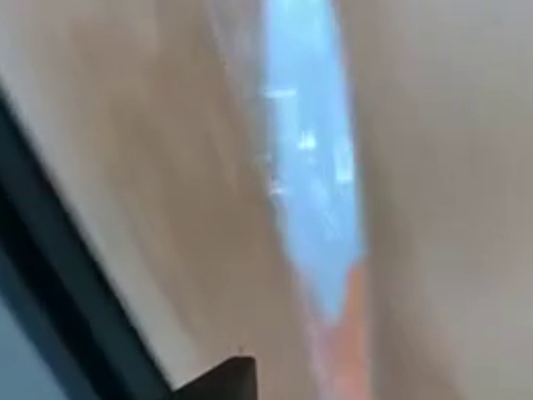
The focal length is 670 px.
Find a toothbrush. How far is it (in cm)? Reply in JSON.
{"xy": [305, 86], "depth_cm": 11.0}
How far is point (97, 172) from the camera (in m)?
0.113
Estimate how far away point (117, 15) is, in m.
0.104
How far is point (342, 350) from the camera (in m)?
0.129
